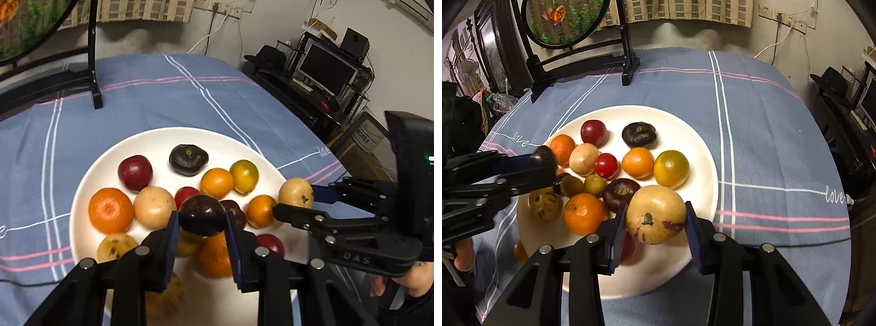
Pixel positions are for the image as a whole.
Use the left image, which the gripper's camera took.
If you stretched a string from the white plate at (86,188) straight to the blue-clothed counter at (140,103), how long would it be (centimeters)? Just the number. 21.1
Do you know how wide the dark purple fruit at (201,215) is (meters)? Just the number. 0.029
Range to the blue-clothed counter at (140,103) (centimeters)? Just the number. 31.9
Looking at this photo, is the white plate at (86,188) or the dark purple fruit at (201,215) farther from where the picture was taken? white plate
